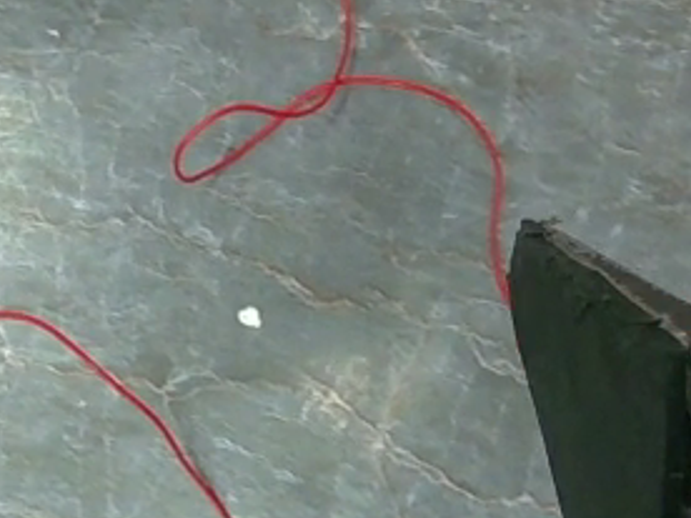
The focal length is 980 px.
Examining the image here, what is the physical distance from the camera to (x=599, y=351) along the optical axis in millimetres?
118

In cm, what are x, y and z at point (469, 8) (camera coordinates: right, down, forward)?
(4.1, -8.2, 31.8)

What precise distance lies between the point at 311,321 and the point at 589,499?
198mm

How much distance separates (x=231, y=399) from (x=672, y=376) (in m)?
0.230

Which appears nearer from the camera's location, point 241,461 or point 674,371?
point 674,371

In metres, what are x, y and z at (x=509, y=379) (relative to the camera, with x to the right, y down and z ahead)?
(0.051, 0.037, 0.325)

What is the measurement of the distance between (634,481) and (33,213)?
240 millimetres

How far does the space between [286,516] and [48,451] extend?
3.07 inches

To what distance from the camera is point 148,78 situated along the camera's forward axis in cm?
31.0

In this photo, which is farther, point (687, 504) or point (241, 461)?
point (241, 461)

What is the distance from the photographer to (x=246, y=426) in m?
0.318

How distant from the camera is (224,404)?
31.7 cm

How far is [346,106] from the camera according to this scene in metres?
0.316

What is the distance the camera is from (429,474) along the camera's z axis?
1.063 ft

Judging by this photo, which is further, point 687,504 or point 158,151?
point 158,151

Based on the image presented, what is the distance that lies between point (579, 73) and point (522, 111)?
0.075 ft

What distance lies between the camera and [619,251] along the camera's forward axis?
0.326m

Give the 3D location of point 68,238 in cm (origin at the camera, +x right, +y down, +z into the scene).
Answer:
(-8.9, -0.6, 31.0)

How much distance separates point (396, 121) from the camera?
0.318 metres

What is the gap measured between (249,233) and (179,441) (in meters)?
0.069

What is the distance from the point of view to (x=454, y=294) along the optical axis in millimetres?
322
